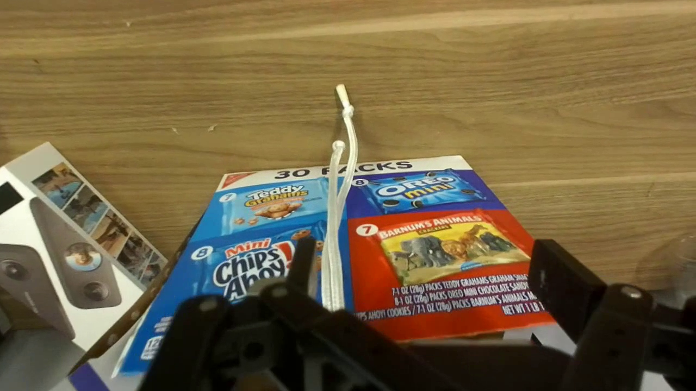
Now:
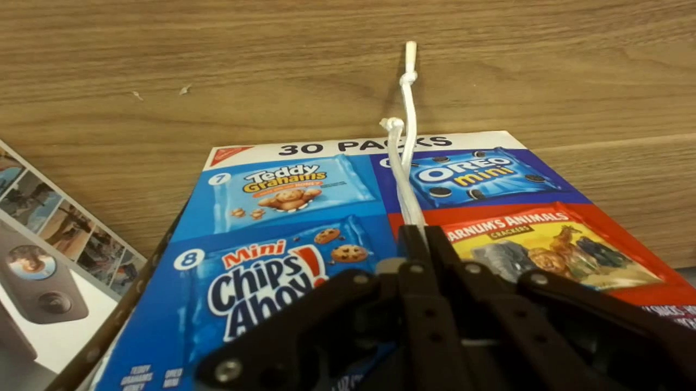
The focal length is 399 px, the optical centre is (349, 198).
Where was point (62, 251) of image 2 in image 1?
[107, 249]
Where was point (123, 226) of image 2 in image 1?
[153, 233]
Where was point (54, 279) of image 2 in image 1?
[98, 271]
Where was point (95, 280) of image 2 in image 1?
[129, 274]
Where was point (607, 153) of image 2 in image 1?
[550, 190]
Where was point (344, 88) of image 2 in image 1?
[335, 131]
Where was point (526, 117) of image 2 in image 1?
[481, 158]
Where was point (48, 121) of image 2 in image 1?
[105, 148]
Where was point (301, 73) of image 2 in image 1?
[302, 118]
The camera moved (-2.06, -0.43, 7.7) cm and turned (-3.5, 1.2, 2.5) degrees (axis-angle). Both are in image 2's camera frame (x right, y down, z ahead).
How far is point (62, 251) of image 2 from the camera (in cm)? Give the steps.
Same point in image 1: (107, 249)
Lens distortion: small
With the camera's turn undone = (107, 249) rotated by (3.5, -1.2, -2.5) degrees = (99, 236)
Shift in x = 99 - 62 = 37 px
Pixels from centre = 99 - 349 = -250 px
Depth = (focal length * move right - pixels from centre * move ahead) / shift = (399 * (-2.06) - (-250) * 7.7) / 37 = (-821.94 - (-1925)) / 37 = 1103.06 / 37 = 29.8 cm
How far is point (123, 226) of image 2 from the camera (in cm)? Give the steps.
Same point in image 1: (153, 233)
Lens distortion: small
With the camera's turn undone = (153, 233) rotated by (3.5, -1.2, -2.5) degrees = (145, 218)
Shift in x = 145 - 123 = 22 px
Pixels from centre = 145 - 349 = -204 px
Depth = (focal length * move right - pixels from centre * move ahead) / shift = (399 * (-2.06) - (-204) * 7.7) / 22 = (-821.94 - (-1570.8)) / 22 = 748.86 / 22 = 34.0 cm
